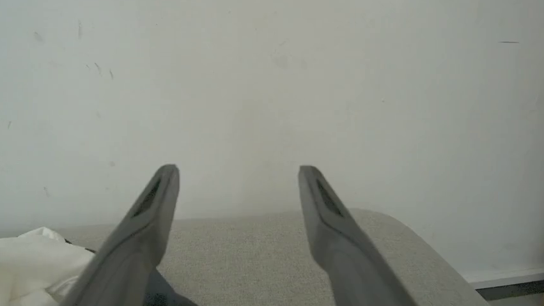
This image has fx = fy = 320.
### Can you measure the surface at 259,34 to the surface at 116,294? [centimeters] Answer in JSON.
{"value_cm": 45}

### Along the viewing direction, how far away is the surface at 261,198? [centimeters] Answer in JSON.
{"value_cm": 58}

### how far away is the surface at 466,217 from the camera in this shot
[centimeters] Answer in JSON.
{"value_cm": 66}

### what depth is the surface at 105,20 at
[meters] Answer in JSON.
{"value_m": 0.42}

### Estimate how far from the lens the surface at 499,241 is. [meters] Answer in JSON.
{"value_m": 0.70}

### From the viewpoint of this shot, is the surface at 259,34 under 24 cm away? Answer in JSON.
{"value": false}

